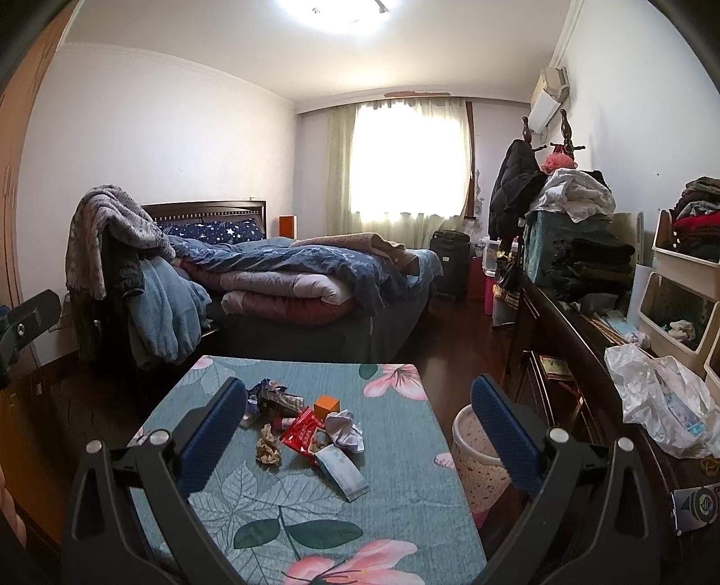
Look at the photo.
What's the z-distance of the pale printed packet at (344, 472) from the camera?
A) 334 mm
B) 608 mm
A
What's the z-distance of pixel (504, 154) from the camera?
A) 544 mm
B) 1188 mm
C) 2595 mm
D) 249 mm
C
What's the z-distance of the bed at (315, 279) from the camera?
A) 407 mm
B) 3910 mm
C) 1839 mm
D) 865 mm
D
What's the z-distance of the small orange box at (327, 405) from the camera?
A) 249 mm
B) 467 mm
B
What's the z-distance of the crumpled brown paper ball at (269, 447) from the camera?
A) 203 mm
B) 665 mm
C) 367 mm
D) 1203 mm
C
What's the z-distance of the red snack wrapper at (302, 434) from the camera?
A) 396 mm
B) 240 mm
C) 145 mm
A
